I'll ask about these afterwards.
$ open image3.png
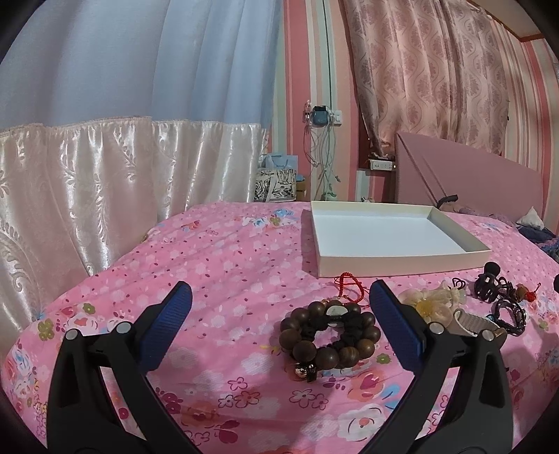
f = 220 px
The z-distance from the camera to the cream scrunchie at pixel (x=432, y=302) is 0.17m.
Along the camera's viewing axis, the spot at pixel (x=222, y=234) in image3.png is 0.37m out.
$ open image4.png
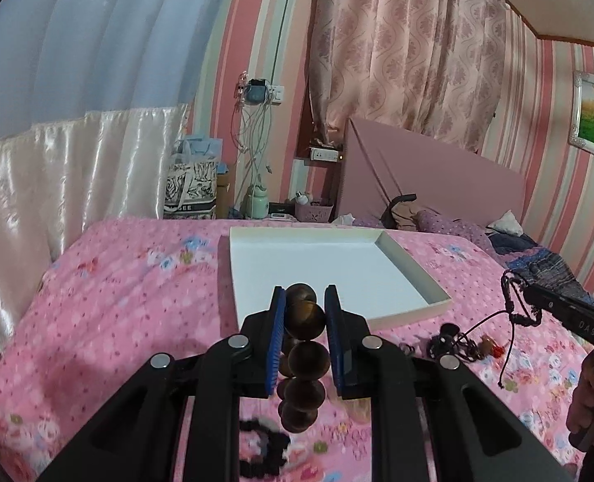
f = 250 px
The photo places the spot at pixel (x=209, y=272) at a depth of 0.36m.
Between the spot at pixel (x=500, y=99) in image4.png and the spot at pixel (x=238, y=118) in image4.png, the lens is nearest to the spot at pixel (x=238, y=118) in image4.png.
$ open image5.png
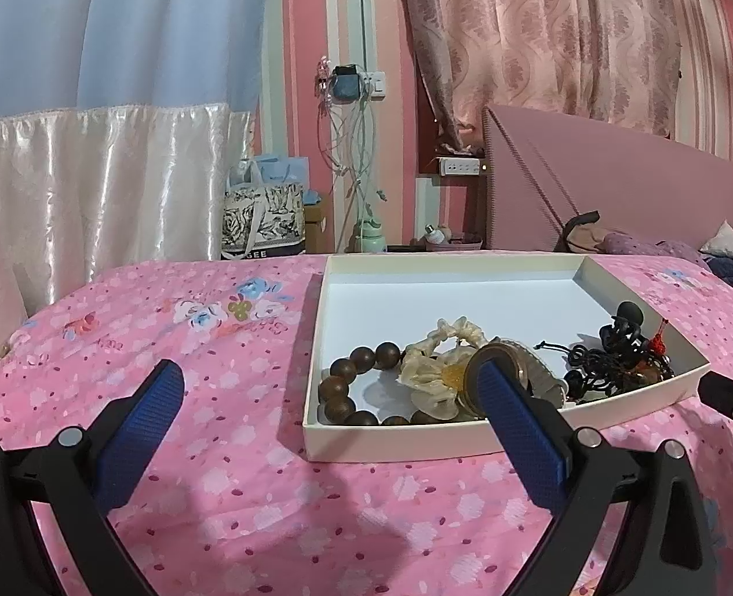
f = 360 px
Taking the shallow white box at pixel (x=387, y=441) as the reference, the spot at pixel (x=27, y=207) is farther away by 0.07m.
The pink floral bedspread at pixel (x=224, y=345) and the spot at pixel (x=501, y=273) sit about 0.31m from each other.
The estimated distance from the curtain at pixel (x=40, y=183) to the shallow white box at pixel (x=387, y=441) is 0.43m.
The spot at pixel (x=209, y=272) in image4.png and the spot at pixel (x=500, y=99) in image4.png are 2.26m apart.
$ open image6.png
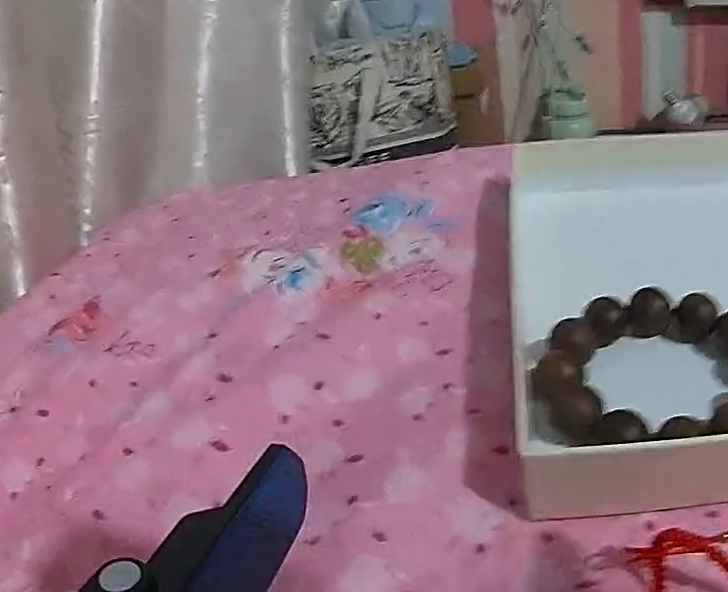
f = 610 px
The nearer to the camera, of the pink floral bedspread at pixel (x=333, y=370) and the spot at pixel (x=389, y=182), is the pink floral bedspread at pixel (x=333, y=370).
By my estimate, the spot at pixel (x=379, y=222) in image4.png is 1.33m from the camera.
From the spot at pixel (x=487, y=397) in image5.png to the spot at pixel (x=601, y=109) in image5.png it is 1.55m.
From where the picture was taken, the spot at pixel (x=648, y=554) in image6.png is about 0.15m away.
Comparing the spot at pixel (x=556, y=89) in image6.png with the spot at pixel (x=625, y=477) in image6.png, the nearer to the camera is the spot at pixel (x=625, y=477) in image6.png.
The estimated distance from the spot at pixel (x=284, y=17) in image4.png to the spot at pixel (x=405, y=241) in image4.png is 1.17m.
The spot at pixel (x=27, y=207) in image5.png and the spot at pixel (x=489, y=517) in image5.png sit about 0.50m from each other.
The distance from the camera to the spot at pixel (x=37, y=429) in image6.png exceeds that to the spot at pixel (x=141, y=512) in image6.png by 0.05m.
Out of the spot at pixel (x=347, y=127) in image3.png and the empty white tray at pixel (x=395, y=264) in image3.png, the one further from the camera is the spot at pixel (x=347, y=127) in image3.png.
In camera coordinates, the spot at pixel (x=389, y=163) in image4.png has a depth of 1.25m.
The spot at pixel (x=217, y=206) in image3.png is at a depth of 0.54m.
